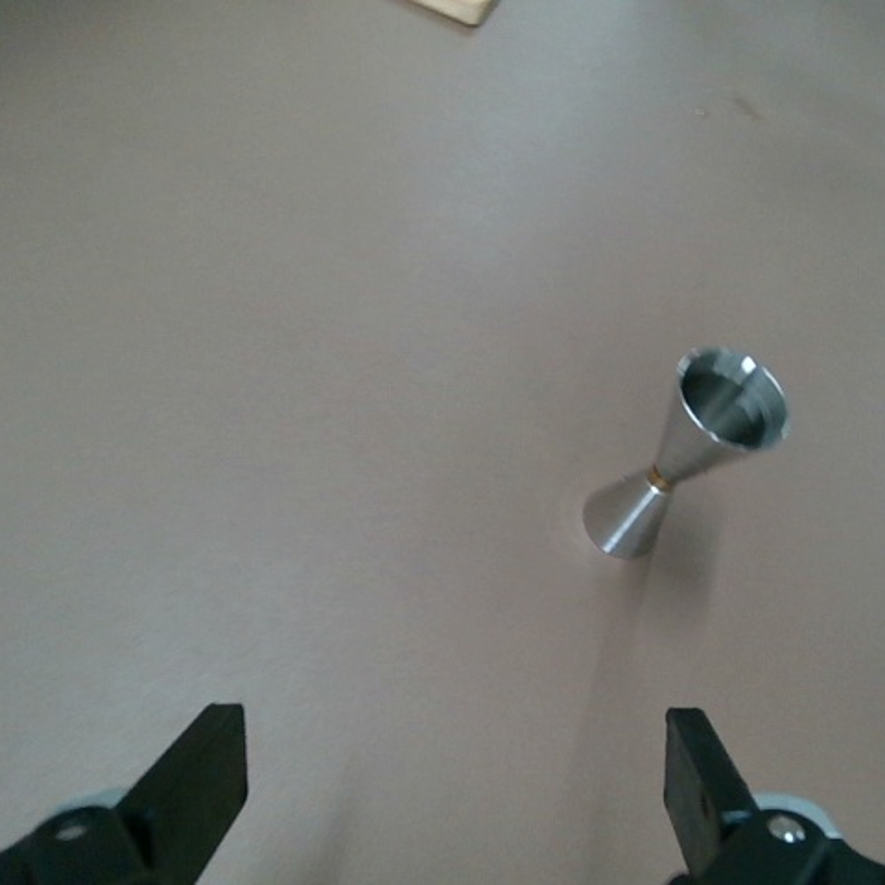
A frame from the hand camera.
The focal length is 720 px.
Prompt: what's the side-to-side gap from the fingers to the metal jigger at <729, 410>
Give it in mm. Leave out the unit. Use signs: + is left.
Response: -102

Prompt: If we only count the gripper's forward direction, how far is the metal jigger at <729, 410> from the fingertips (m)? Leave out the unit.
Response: 0.136

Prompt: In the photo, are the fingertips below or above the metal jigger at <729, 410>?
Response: below

